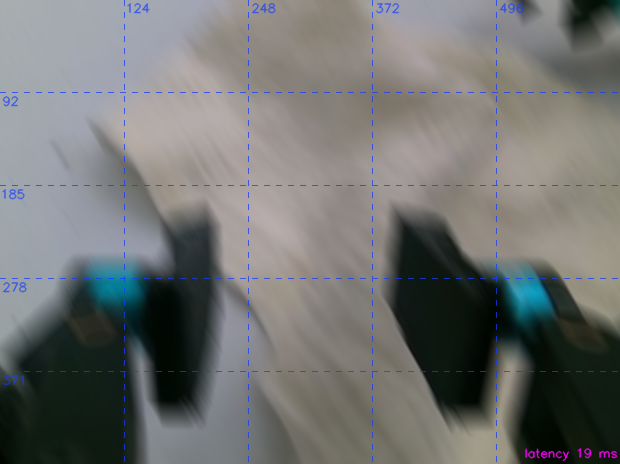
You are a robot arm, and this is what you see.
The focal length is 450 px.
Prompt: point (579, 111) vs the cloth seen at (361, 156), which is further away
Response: Point (579, 111)

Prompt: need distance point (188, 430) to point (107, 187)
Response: 0.113 m

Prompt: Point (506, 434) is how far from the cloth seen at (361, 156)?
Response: 0.118 m

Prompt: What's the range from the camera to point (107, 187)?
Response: 0.192 m

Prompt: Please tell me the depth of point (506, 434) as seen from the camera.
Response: 0.161 m

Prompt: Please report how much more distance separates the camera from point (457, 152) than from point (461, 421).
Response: 0.025 m

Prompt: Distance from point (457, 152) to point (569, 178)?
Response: 0.114 m

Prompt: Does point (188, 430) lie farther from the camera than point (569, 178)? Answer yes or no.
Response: No

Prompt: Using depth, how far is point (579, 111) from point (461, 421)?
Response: 0.243 m

